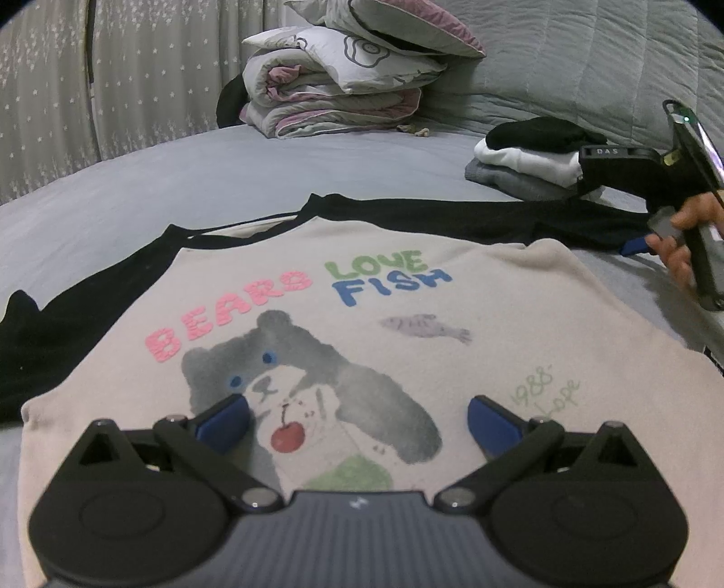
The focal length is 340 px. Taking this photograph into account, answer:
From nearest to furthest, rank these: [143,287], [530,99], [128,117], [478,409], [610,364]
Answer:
1. [478,409]
2. [610,364]
3. [143,287]
4. [530,99]
5. [128,117]

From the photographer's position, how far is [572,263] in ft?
0.722

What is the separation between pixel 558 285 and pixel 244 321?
0.213 meters

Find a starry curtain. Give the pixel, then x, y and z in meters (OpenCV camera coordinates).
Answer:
[143,83], at (-1.346, -1.472, 1.402)

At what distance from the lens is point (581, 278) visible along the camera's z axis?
0.214 meters

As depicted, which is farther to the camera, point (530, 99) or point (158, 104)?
point (158, 104)

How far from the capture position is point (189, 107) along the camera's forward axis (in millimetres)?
1682

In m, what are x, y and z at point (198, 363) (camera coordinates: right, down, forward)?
(-0.082, 0.023, 0.159)

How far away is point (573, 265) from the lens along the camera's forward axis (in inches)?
8.65

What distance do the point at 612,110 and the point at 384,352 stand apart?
74.3 cm

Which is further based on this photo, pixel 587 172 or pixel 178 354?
pixel 587 172

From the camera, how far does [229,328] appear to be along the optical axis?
178mm

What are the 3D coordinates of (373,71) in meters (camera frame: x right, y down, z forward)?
(0.036, -0.631, 0.697)

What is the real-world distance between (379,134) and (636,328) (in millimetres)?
769

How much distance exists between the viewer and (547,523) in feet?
0.151

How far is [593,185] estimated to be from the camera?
0.235m

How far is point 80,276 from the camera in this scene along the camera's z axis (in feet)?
0.764

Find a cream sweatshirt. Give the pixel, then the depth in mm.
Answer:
(407, 361), 164 mm

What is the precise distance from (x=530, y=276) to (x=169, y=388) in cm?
24.1
